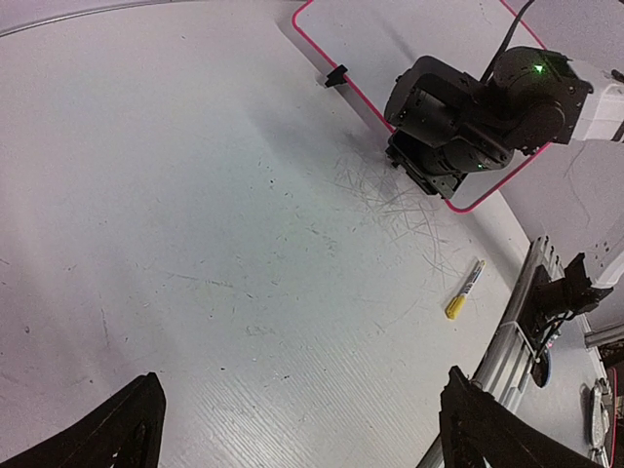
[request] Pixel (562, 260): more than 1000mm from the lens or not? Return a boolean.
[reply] false
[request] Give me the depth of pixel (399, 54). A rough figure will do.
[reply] about 44cm
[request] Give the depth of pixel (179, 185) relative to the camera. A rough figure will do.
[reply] about 30cm
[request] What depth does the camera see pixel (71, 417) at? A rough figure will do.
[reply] about 18cm
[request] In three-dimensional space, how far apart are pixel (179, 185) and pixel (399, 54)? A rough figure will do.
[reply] about 37cm
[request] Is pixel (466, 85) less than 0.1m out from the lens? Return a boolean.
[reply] false
